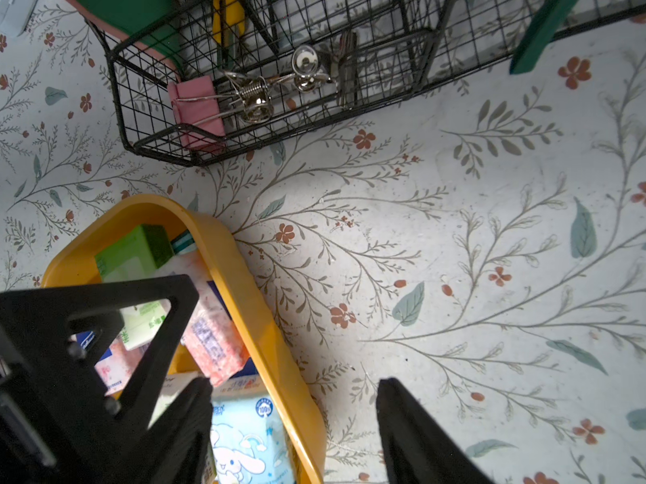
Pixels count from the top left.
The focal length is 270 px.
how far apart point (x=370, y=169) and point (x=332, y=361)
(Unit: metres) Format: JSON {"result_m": 0.147}
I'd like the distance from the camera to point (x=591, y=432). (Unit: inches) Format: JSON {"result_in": 7.8}
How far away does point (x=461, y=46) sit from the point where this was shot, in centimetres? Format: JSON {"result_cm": 19.3}
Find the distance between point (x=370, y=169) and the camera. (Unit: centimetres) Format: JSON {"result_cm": 21.2}
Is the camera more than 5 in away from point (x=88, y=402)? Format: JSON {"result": false}
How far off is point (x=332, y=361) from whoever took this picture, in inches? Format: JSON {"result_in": 8.9}
